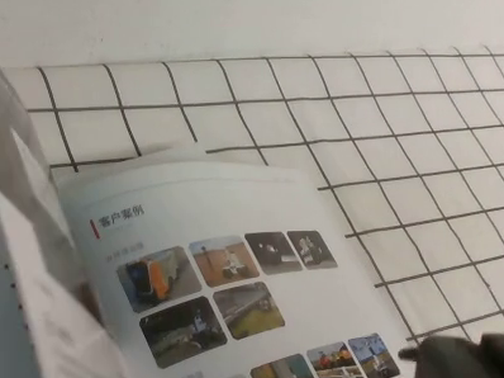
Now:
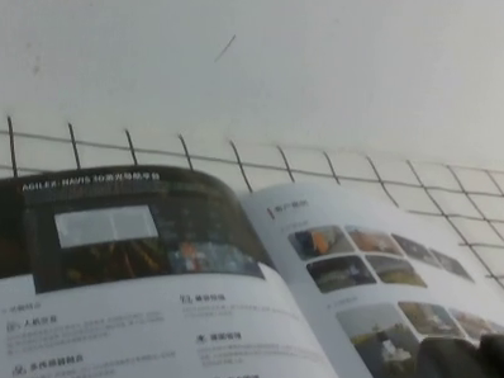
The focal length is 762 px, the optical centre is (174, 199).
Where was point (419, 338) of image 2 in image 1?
out of view
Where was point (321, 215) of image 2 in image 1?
[159, 229]
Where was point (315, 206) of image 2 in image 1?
[153, 213]
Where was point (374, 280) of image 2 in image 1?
[223, 338]
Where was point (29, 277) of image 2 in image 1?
out of view
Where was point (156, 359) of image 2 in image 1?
out of view
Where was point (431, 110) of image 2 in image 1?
[300, 5]
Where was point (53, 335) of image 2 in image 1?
out of view
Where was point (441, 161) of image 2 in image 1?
[306, 51]
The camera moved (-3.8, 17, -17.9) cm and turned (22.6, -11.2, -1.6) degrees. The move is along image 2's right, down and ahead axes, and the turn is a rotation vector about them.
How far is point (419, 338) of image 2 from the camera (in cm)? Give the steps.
Match in image 1: out of view, so can't triangulate
Depth: about 47.8 cm
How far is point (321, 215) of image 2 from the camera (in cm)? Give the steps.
Match in image 1: (159, 229)
Lens distortion: small
Without the rotation = (159, 229) rotated by (-22.6, 11.2, 1.6) degrees = (312, 558)
Shift in y = 558 - 215 = 343 px
Pixels from centre = 558 - 199 = 359 px
Depth = (focal length * move down - pixels from centre * move ahead) / shift = (762 * 17 - 359 * (-17.9)) / 343 = (12954 - (-6426.1)) / 343 = 19380.1 / 343 = 56.5 cm
